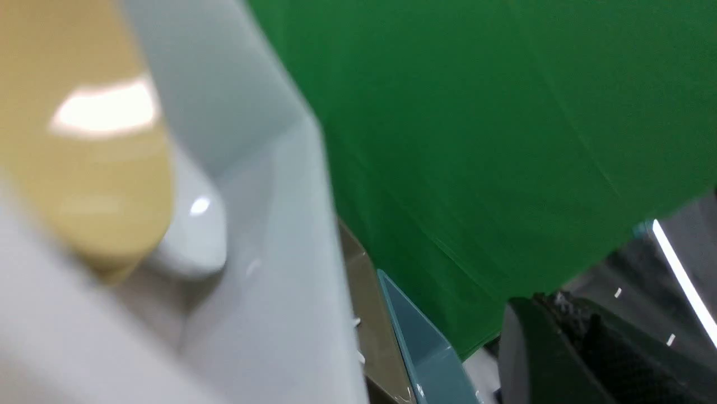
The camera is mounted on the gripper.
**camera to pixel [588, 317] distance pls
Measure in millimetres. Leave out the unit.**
103

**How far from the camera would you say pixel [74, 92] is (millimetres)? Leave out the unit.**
323

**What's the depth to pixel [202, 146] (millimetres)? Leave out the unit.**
622

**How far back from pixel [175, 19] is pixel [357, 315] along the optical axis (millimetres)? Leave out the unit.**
119

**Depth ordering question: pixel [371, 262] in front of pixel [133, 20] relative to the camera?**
No.

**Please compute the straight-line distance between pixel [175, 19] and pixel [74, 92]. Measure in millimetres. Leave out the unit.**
266

